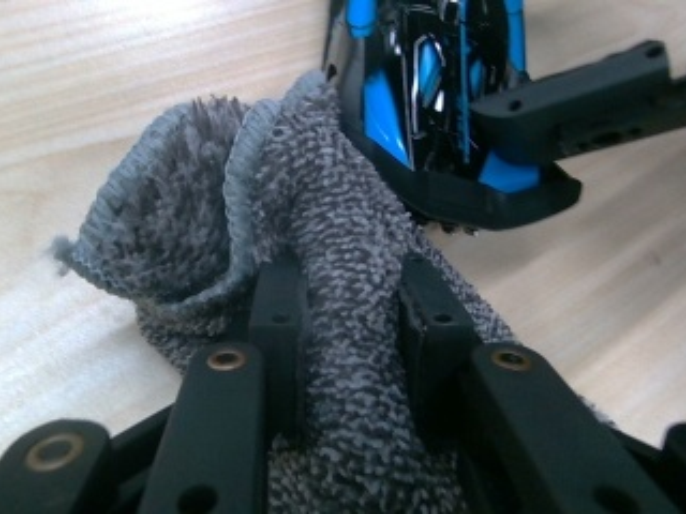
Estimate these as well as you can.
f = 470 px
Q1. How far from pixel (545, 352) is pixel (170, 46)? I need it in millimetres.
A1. around 153 mm

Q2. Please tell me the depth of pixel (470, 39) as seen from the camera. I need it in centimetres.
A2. around 13.6 cm

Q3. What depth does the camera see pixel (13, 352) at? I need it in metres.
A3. around 0.105 m

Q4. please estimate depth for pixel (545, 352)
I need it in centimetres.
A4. around 14.8 cm

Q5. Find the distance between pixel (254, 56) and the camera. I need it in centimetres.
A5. around 15.4 cm

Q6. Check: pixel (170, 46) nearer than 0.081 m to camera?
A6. no

